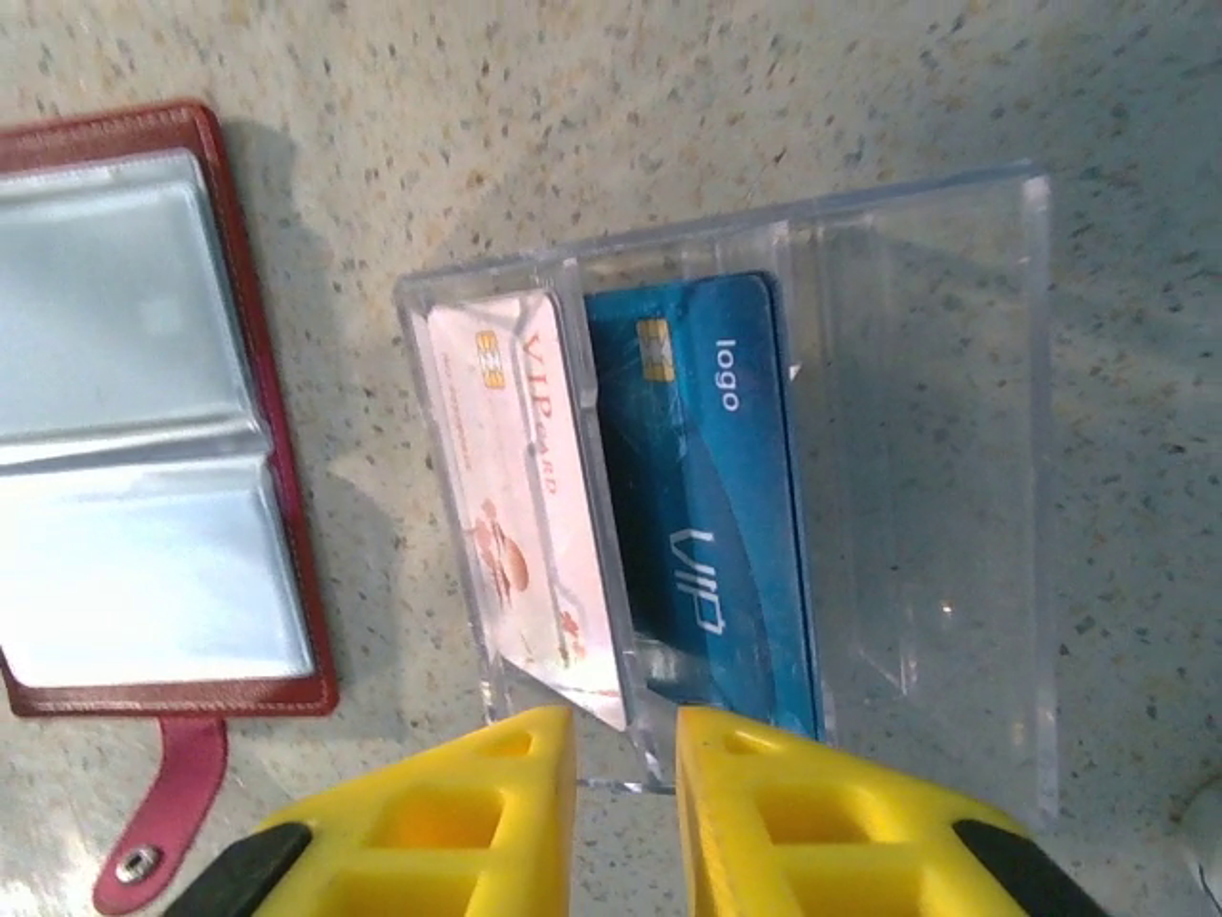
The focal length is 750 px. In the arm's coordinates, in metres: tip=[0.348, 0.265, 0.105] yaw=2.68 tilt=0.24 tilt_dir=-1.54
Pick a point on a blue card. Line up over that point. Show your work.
Blue card: pixel (718, 497)
Spot straight below the gripper: (655, 571)
Error right in the image ≈ 0.012 m
Error up in the image ≈ 0.018 m
Image right, in the arm's axes = (cos(yaw), sin(yaw)) = (cos(2.68), sin(2.68)) = (-0.895, 0.445)
Image up, in the arm's axes = (-sin(yaw), cos(yaw)) = (-0.445, -0.895)
Move = error right * image right + error up * image up = 0.012 * (-0.895, 0.445) + 0.018 * (-0.445, -0.895) = (-0.019, -0.011) m
Goal = tip + move = (0.348, 0.265) + (-0.019, -0.011) = (0.329, 0.254) m
Length of the move = sqrt((-0.019)^2 + (-0.011)^2) = 0.022 m
Lined up already (within 0.02 m)? 0.022 >= 0.02, so no
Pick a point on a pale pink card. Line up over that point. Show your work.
Pale pink card: pixel (516, 516)
Spot straight below the gripper: (655, 571)
Error right in the image ≈ -0.030 m
Error up in the image ≈ 0.007 m
Image right, in the arm's axes = (cos(yaw), sin(yaw)) = (cos(2.68), sin(2.68)) = (-0.895, 0.445)
Image up, in the arm's axes = (-sin(yaw), cos(yaw)) = (-0.445, -0.895)
Move = error right * image right + error up * image up = -0.030 * (-0.895, 0.445) + 0.007 * (-0.445, -0.895) = (0.024, -0.020) m
Goal = tip + move = (0.348, 0.265) + (0.024, -0.020) = (0.372, 0.245) m
Length of the move = sqrt(0.024^2 + (-0.020)^2) = 0.031 m
Lined up already (within 0.02 m)? 0.031 >= 0.02, so no
